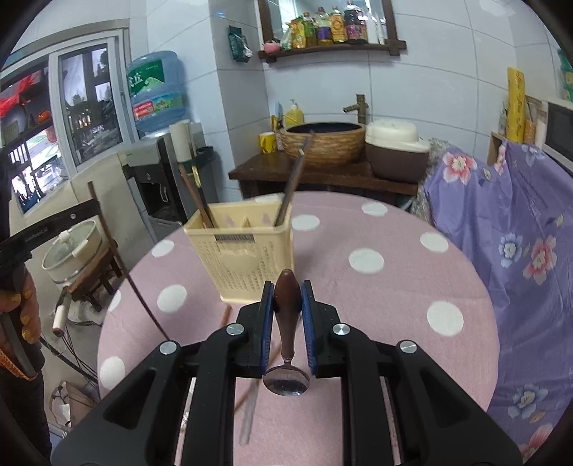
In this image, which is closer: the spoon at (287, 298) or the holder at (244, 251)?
the spoon
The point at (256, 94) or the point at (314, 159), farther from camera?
the point at (256, 94)
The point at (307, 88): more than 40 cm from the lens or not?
yes
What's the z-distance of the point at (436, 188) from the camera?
60.4 cm
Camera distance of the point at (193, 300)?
36.8 cm
